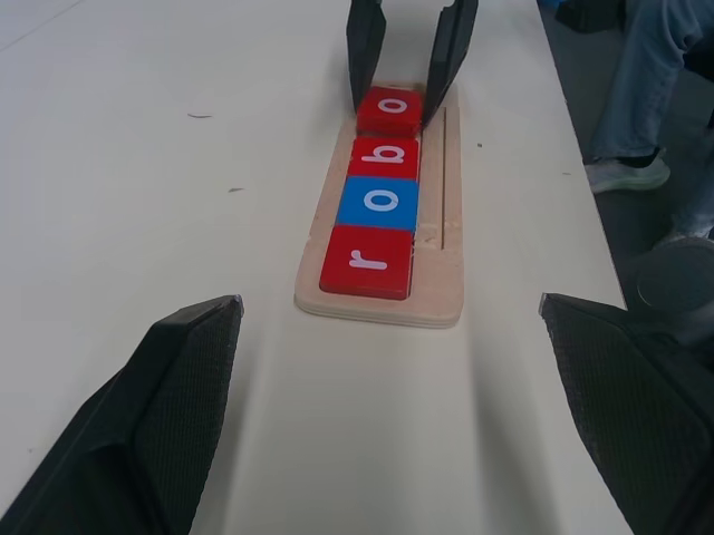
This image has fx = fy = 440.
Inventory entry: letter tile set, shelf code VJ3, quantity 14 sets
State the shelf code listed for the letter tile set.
The shelf code for the letter tile set is VJ3.

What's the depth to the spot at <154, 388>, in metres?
0.064 m.

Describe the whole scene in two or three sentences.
A pale wooden tray on a white table holds a row of red and blue tiles with white lowercase letters on them. Two dark gripper fingers are around the red tile at the far end, and another pair of dark, ribbed jaws frames the near edge of the view. On the right, beyond the table's edge, there are legs in blue jeans and a light-coloured shoe.

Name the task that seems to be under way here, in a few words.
Placing letter tiles in a wooden tray

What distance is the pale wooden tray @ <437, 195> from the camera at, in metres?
0.207 m.

